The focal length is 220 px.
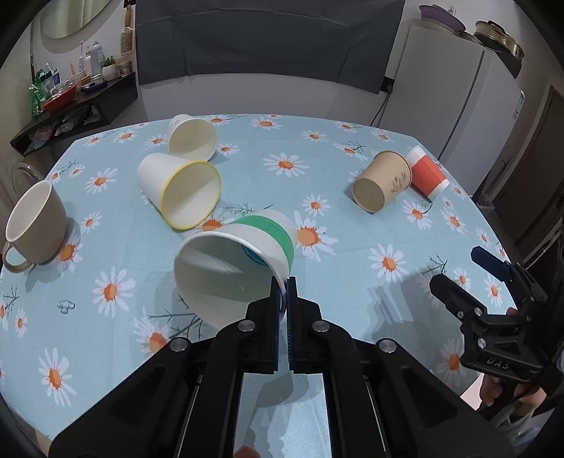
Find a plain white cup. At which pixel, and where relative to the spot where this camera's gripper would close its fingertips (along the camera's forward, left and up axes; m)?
(192,137), offset (0.134, 0.123, 0.162)

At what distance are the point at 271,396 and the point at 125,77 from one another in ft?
3.44

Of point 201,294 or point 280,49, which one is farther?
point 280,49

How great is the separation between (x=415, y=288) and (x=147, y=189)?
1.049ft

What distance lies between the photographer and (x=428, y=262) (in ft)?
0.79

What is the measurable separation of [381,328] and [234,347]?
172 millimetres

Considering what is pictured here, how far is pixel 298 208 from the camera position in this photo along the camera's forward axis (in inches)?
10.39

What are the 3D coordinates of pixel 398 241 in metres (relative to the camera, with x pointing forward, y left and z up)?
(0.256, -0.154, -0.015)

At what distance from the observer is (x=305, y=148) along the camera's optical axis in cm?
36.3

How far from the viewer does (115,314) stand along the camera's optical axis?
0.15 metres

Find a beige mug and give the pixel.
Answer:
[35, 222]

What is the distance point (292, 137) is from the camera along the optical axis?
1.262 ft

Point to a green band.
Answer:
(273, 229)

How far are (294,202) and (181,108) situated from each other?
34.60 inches

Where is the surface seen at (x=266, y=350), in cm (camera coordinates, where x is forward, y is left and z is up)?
(6.7, 0.5, -4.2)

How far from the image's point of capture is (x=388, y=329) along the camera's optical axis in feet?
0.59

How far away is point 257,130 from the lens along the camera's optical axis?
386mm

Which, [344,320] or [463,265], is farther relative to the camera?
[463,265]

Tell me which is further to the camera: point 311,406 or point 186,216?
point 186,216

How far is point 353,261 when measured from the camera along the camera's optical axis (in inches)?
8.88

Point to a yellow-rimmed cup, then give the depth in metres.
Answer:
(183, 190), 0.209 metres
